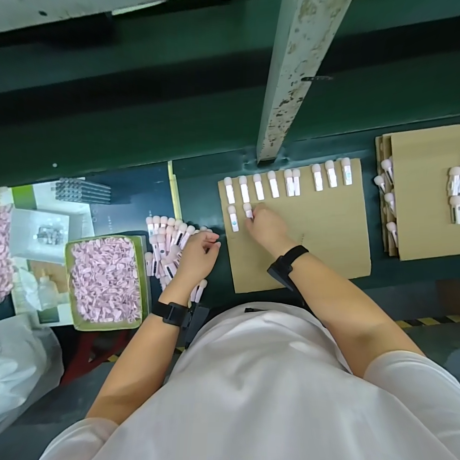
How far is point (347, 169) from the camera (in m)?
0.525
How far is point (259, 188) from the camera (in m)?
0.537
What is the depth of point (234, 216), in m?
0.549
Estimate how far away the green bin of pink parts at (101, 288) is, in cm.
57.6
